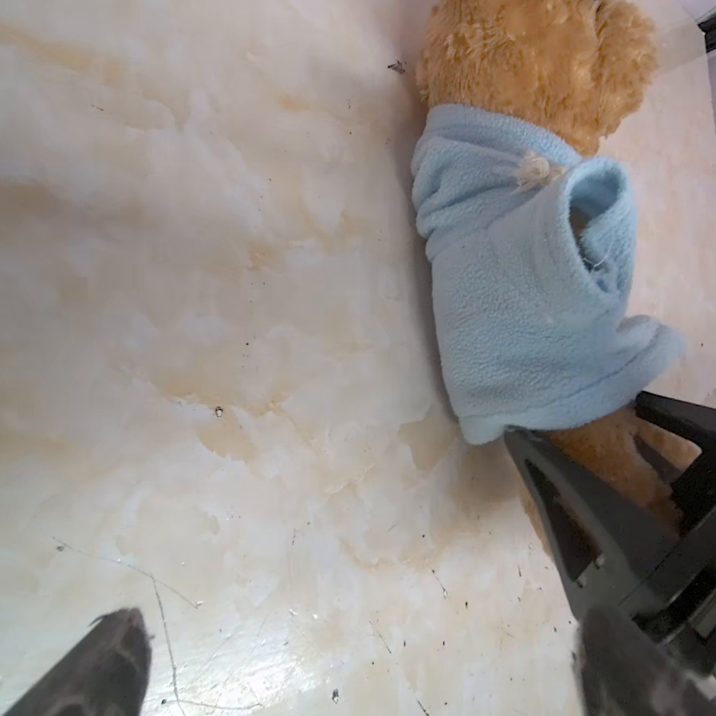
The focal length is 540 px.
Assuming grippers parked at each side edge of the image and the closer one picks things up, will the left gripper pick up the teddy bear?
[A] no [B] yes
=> [A]
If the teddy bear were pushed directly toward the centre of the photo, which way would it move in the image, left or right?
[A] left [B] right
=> [A]
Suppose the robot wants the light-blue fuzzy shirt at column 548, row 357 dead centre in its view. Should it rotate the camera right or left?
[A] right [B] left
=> [A]
